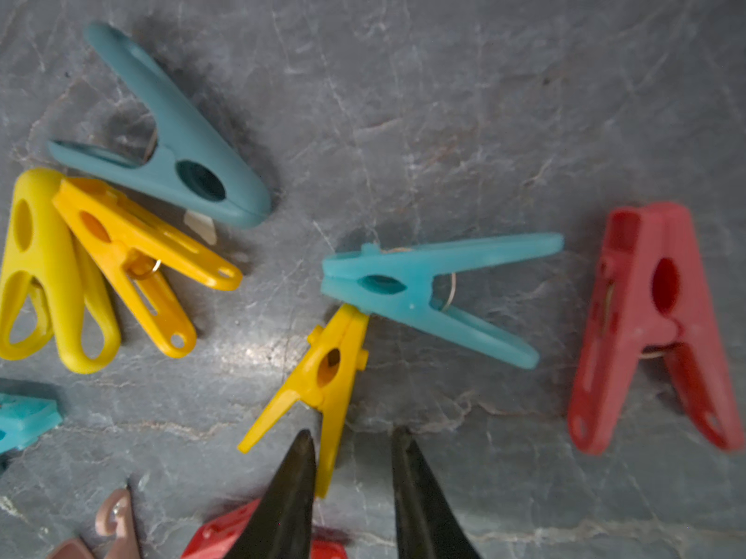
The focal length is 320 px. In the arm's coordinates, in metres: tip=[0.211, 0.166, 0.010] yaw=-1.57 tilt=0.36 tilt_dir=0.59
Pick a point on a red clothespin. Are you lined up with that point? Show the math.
Red clothespin: at (653, 329)
Going straight down, the gripper lands at: (350, 444)
Error right in the picture ~ 0.068 m
Error up in the picture ~ 0.044 m
Picture right, in the arm's axes = (cos(yaw), sin(yaw)) = (cos(-1.57), sin(-1.57)) = (0.001, -1.000)
Picture up, in the arm's axes = (-sin(yaw), cos(yaw)) = (1.000, 0.001)
Move = error right * picture right + error up * picture up = 0.068 * (0.001, -1.000) + 0.044 * (1.000, 0.001) = (0.044, -0.068) m
Target = tip + move = (0.211, 0.166) + (0.044, -0.068) = (0.255, 0.098) m
Distance to move = sqrt(0.044**2 + (-0.068)**2) = 0.081 m
Lined up (within 0.02 m)? 0.081 >= 0.02, so no
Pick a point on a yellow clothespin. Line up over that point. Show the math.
Yellow clothespin: at (329, 368)
Going straight down, the gripper lands at: (350, 444)
Error right in the picture ~ -0.004 m
Error up in the picture ~ 0.027 m
Picture right, in the arm's axes = (cos(yaw), sin(yaw)) = (cos(-1.57), sin(-1.57)) = (0.001, -1.000)
Picture up, in the arm's axes = (-sin(yaw), cos(yaw)) = (1.000, 0.001)
Move = error right * picture right + error up * picture up = -0.004 * (0.001, -1.000) + 0.027 * (1.000, 0.001) = (0.027, 0.004) m
Target = tip + move = (0.211, 0.166) + (0.027, 0.004) = (0.238, 0.170) m
Distance to move = sqrt(0.027**2 + 0.004**2) = 0.027 m
Lined up before moving (within 0.02 m)? 0.027 >= 0.02, so no
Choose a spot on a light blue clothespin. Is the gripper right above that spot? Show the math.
Light blue clothespin: at (421, 290)
Going straight down, the gripper lands at: (350, 444)
Error right in the picture ~ 0.019 m
Error up in the picture ~ 0.050 m
Picture right, in the arm's axes = (cos(yaw), sin(yaw)) = (cos(-1.57), sin(-1.57)) = (0.001, -1.000)
Picture up, in the arm's axes = (-sin(yaw), cos(yaw)) = (1.000, 0.001)
Move = error right * picture right + error up * picture up = 0.019 * (0.001, -1.000) + 0.050 * (1.000, 0.001) = (0.050, -0.019) m
Target = tip + move = (0.211, 0.166) + (0.050, -0.019) = (0.261, 0.147) m
Distance to move = sqrt(0.050**2 + (-0.019)**2) = 0.053 m
Lined up (within 0.02 m)? 0.053 >= 0.02, so no
